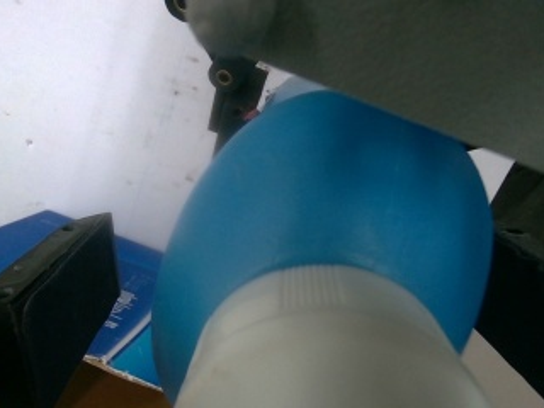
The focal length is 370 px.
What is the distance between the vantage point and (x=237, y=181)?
68 mm

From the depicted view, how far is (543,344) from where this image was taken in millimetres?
73

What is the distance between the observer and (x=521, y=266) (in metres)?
0.077

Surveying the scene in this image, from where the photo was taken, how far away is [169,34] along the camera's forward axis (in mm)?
308

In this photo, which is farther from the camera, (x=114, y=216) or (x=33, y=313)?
(x=114, y=216)

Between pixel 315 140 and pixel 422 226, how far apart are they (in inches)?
0.90

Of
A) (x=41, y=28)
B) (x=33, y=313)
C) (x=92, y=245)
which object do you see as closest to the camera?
(x=33, y=313)

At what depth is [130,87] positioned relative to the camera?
31.8 centimetres

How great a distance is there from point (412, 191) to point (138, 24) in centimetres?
31.7

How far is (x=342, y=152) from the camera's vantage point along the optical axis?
0.064 metres

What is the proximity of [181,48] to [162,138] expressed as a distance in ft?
0.259

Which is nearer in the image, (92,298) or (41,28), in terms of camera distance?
(92,298)

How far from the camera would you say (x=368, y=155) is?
6.4cm

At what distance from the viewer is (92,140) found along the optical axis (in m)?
0.329

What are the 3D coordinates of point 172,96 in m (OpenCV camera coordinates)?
(-0.088, -0.095, 0.320)

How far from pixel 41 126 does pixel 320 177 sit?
0.351 meters

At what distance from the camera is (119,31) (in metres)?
0.307

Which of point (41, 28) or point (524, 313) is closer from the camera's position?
point (524, 313)

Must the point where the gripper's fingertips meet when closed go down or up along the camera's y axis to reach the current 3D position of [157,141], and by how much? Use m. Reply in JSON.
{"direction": "up", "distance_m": 0.064}

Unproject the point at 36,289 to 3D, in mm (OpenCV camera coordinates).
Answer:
(-41, 15, 61)

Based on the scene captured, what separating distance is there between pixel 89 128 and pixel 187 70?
106 mm

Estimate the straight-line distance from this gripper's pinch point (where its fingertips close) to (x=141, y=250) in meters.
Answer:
0.258

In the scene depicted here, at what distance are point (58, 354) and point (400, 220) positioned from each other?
6.7cm

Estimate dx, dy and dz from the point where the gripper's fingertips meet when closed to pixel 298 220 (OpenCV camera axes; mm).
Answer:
(3, -5, -53)

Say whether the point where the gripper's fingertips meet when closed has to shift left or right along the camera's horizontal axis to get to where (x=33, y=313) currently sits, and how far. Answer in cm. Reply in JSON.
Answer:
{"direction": "left", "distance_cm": 4.2}

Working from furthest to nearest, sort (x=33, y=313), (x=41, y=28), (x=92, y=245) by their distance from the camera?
1. (x=41, y=28)
2. (x=92, y=245)
3. (x=33, y=313)

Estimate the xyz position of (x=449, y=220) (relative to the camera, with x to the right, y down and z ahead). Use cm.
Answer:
(3.0, 0.3, 6.6)
